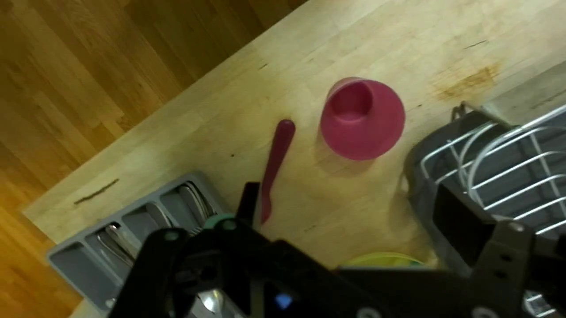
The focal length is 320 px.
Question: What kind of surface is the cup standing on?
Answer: A light wooden tabletop

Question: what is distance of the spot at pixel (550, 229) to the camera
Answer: 37.4 centimetres

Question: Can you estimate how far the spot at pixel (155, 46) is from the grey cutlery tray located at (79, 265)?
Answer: 100.0 centimetres

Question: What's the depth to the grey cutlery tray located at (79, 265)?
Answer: 43.8 centimetres

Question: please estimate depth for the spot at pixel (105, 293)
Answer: 45.5 centimetres

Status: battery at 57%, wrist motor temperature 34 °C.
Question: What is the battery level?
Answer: 57%

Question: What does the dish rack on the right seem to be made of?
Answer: It seems to be made of metal wire, with a dark grey tray or base under it.

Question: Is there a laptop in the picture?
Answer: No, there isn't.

